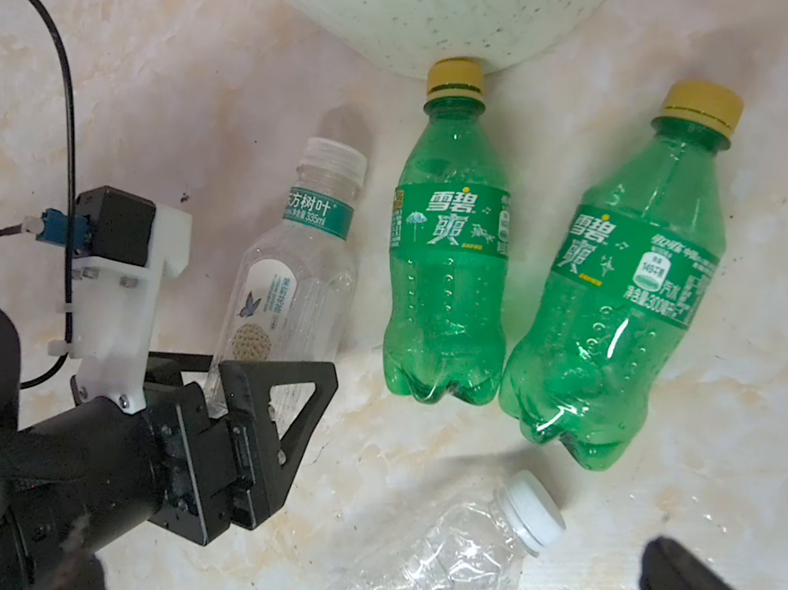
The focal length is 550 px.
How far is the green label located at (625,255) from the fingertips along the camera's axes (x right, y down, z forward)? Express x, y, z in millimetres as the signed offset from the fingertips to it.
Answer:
(104, -52, 127)
